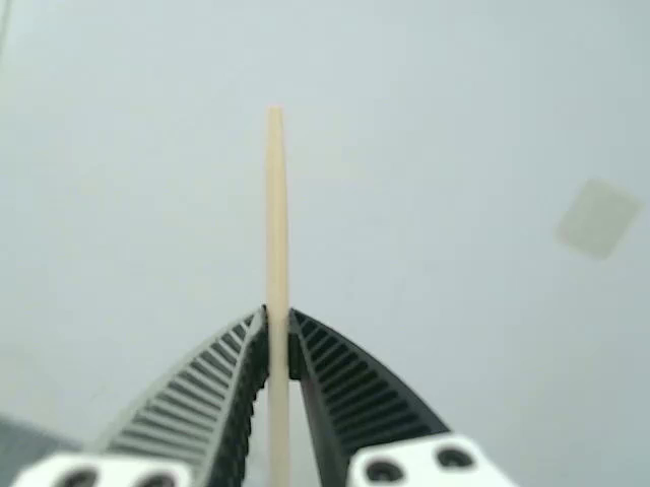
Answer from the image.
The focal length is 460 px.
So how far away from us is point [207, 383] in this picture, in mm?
94 millimeters

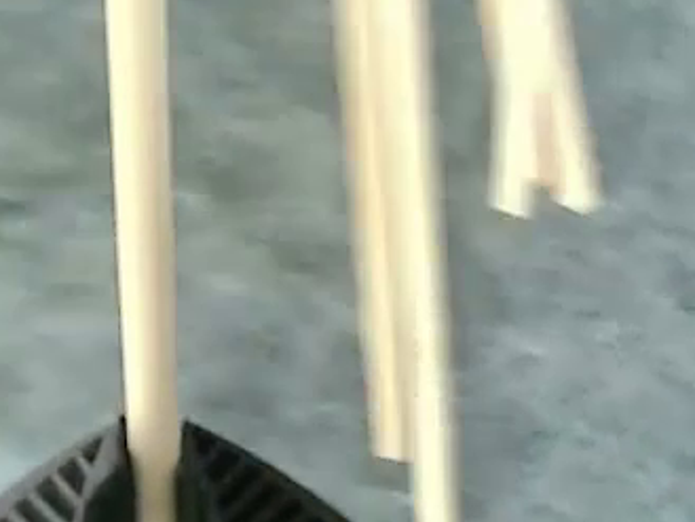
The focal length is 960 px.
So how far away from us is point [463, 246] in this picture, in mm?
168 millimeters

